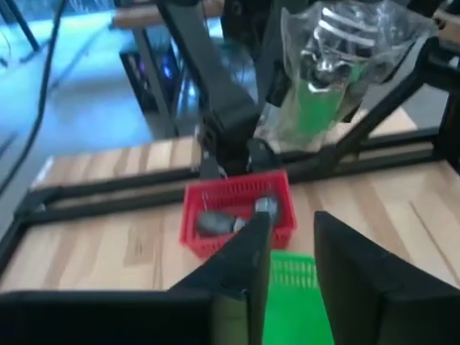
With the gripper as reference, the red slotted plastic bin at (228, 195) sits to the left.
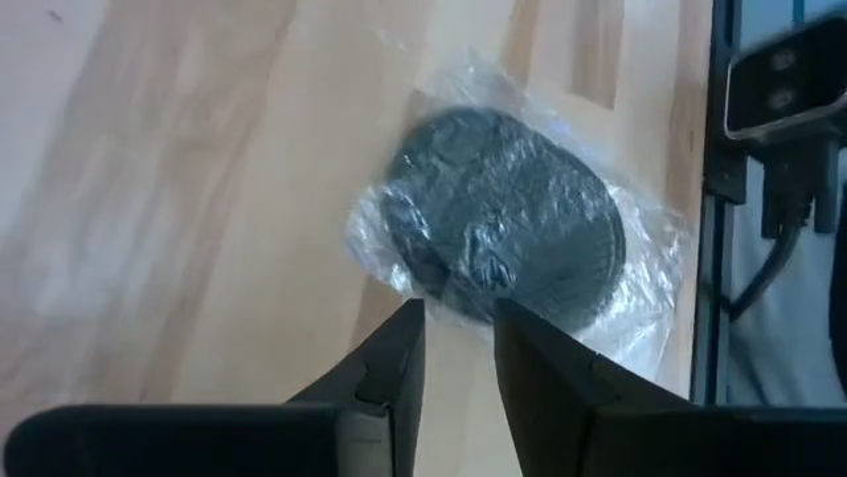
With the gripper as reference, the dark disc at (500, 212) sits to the right.
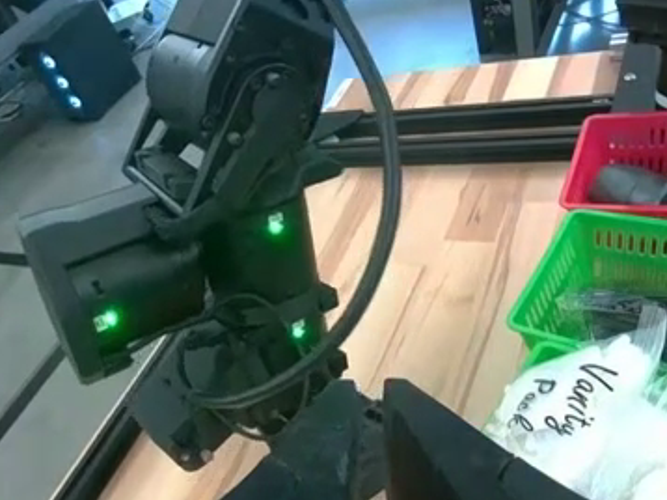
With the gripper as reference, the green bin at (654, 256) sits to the right.
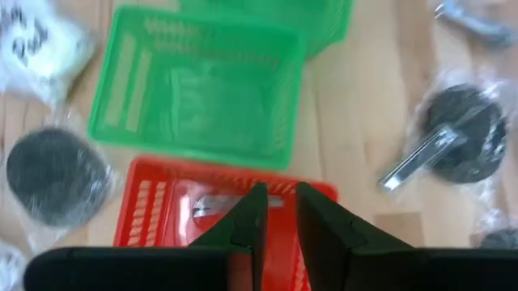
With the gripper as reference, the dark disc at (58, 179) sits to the left.
